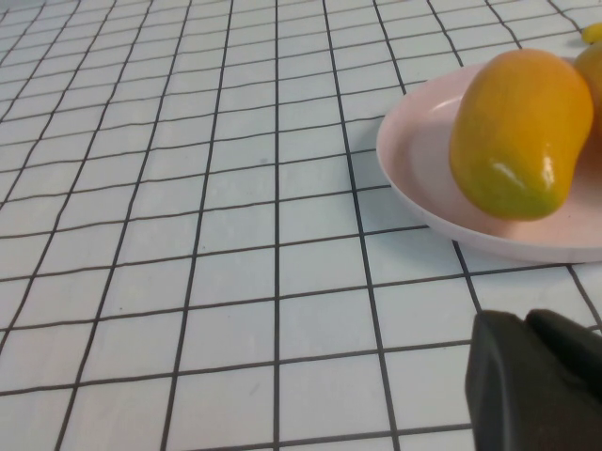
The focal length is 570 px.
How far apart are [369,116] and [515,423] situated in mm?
339

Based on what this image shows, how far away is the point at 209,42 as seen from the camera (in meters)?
0.549

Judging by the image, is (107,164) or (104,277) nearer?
(104,277)

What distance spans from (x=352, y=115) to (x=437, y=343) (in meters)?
0.205

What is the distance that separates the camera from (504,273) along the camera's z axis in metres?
0.274

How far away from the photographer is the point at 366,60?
1.519 feet

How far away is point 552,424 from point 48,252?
330 mm

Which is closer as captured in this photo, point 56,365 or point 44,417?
point 44,417

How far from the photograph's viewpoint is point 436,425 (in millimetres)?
223

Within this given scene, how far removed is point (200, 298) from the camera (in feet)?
0.975

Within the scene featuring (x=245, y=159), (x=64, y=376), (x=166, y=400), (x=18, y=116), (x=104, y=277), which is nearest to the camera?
(x=166, y=400)

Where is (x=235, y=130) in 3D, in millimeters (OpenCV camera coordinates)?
(-45, -77, 419)

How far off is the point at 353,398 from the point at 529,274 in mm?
105

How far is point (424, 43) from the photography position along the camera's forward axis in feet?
1.531

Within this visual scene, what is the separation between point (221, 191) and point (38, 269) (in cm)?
11.8

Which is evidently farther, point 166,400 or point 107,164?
point 107,164

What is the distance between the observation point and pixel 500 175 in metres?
0.261

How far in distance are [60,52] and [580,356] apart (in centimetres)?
62.4

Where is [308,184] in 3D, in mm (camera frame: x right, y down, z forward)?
(7, -31, 353)

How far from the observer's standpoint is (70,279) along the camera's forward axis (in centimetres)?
32.7

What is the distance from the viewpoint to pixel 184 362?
268 millimetres

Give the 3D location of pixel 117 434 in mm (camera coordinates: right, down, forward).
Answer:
(-77, 87, 246)

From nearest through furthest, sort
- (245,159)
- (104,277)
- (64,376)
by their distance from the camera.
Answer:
(64,376), (104,277), (245,159)
